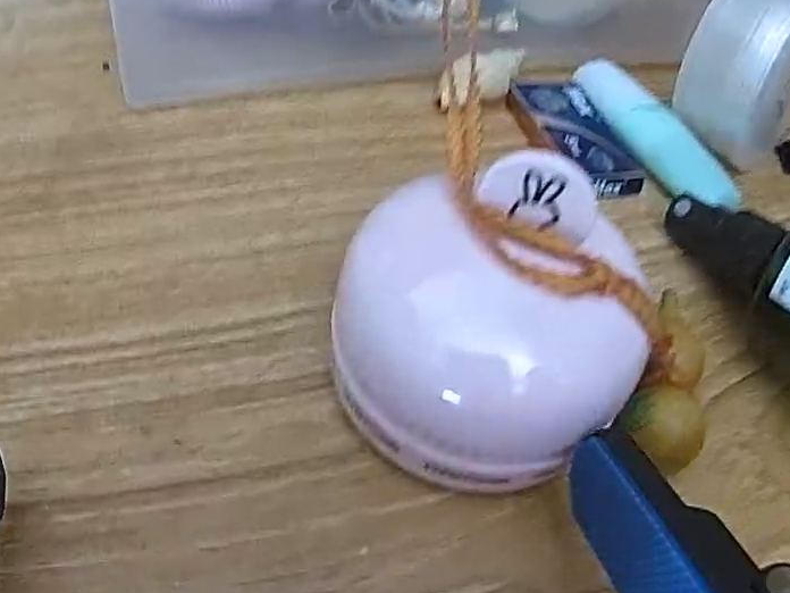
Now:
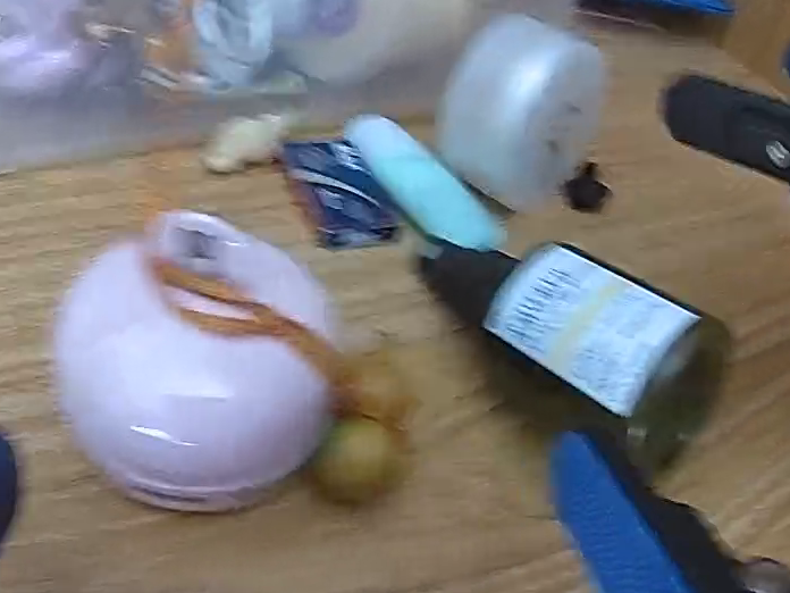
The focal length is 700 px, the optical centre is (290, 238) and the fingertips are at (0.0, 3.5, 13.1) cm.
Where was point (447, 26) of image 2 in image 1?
out of view
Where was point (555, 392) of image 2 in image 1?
out of view
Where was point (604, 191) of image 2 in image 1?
out of view
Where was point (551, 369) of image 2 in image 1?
out of view
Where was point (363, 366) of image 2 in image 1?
[671, 328]
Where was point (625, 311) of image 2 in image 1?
out of view
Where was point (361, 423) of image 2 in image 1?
[668, 390]
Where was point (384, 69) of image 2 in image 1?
[609, 12]
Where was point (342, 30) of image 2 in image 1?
out of view
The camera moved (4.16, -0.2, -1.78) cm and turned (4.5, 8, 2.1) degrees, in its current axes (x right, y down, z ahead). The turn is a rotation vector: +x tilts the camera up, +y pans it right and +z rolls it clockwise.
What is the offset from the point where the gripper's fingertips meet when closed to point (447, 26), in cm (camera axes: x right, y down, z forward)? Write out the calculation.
Same point in image 1: out of view, so can't triangulate
Depth ~ 25.4 cm
Right of the camera ~ 6.0 cm
Down from the camera ~ -8.1 cm
Offset = (right, down, depth) - fingertips = (6.0, -8.1, 25.4) - (0.0, 3.5, 13.1) = (6.0, -11.6, 12.3) cm
Would the fingertips close on that exact spot? no
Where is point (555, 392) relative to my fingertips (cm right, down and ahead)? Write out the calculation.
Same point in image 1: out of view, so can't triangulate
Depth ~ 14.6 cm
Right of the camera ~ 5.9 cm
Down from the camera ~ 3.4 cm
Offset = (right, down, depth) - fingertips = (5.9, 3.4, 14.6) - (0.0, 3.5, 13.1) = (5.9, -0.1, 1.5) cm
Would the fingertips close on that exact spot? no
